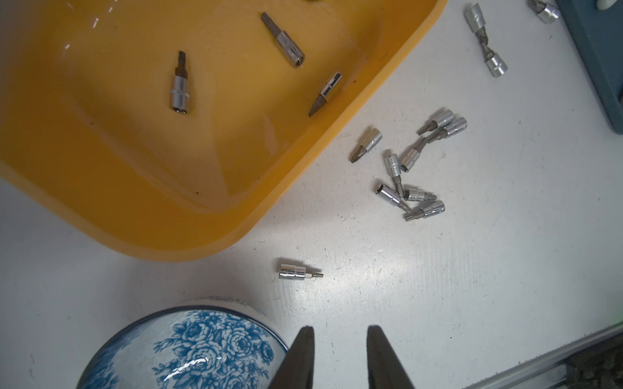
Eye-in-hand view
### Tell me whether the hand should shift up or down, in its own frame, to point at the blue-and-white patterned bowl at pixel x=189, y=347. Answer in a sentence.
For pointing at the blue-and-white patterned bowl at pixel x=189, y=347, the required vertical shift in gripper coordinates is down.

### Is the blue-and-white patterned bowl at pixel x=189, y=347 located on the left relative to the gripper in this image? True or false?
True.

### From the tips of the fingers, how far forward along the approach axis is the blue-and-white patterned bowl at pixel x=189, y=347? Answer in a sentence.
In the gripper's forward direction, the gap from the tips to the blue-and-white patterned bowl at pixel x=189, y=347 measures 3.7 cm.

